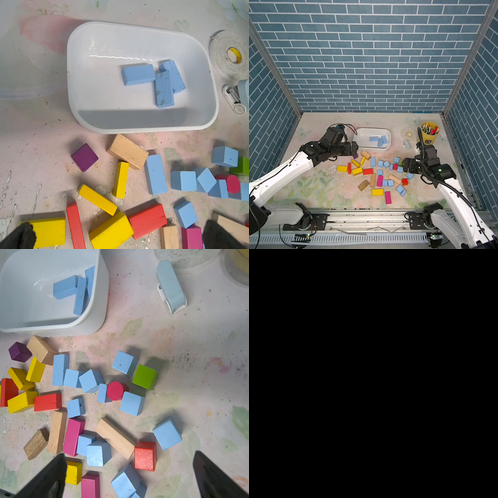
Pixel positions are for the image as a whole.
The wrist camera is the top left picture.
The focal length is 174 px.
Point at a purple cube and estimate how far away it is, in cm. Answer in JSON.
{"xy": [84, 157], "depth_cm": 25.4}
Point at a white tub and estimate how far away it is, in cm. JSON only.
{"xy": [103, 66], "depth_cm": 32.5}
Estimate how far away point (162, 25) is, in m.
0.387
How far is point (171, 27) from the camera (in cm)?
39.2
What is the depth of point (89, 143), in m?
0.289
